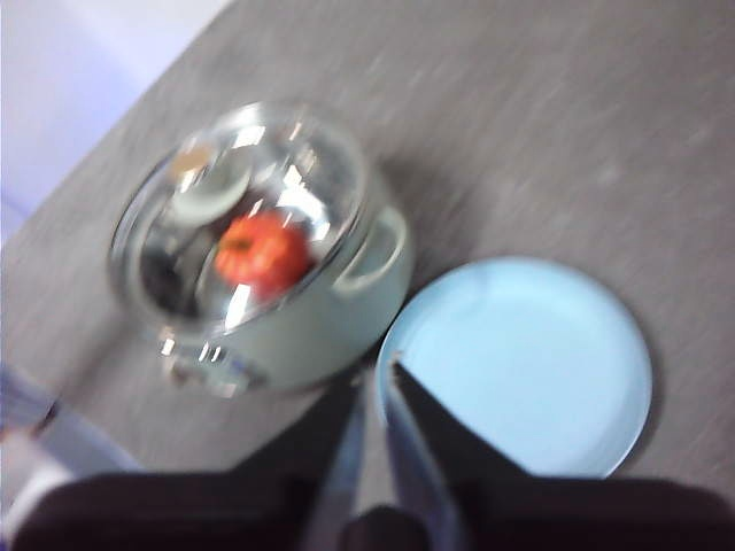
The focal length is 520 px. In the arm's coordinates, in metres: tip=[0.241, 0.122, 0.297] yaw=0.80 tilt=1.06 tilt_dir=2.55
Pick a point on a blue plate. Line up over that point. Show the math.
Blue plate: pixel (526, 349)
Going straight down, the gripper lands: below the image
Gap right in the image ≈ 0.046 m
Gap up in the image ≈ 0.146 m
Image right, in the arm's axes = (cos(yaw), sin(yaw)) = (cos(0.80), sin(0.80)) = (0.697, 0.717)
Image up, in the arm's axes = (-sin(yaw), cos(yaw)) = (-0.717, 0.697)
Move = gap right × image right + gap up × image up = 0.046 × (0.697, 0.717) + 0.146 × (-0.717, 0.697) = (-0.073, 0.135) m
Goal = tip + move = (0.241, 0.122) + (-0.073, 0.135) = (0.168, 0.257) m
Length of the move = √((-0.073)² + 0.135²) = 0.153 m
Lined up before moving (within 0.02 m)? 0.153 ≥ 0.02, so no
